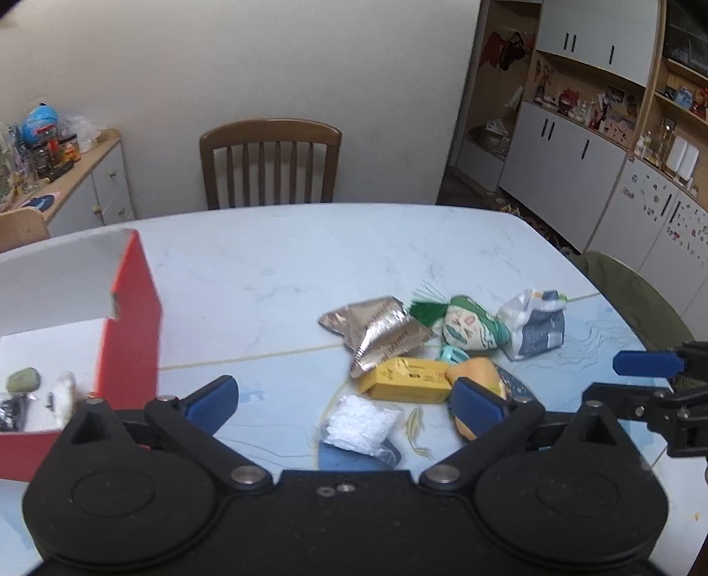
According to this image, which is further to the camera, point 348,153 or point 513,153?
point 513,153

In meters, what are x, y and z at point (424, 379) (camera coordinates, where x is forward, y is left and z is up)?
(0.282, -0.068, -0.068)

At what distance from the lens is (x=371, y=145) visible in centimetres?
117.0

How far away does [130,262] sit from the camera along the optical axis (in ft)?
0.803

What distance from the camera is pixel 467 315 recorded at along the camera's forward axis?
0.336 m

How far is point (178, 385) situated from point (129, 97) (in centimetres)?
102.8

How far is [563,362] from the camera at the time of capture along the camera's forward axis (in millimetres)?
352

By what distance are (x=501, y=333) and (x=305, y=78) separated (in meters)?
1.025

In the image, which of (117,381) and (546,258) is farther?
(546,258)

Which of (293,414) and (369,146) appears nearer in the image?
(293,414)

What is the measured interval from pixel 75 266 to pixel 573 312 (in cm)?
66.9

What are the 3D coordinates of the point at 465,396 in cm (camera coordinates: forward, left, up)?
(12.7, -4.9, -3.9)

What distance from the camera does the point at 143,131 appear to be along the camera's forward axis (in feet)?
2.749

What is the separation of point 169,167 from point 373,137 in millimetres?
760

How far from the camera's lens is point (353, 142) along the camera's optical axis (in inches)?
44.85

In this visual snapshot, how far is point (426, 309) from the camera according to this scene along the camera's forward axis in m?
0.387

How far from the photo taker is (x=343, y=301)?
387mm
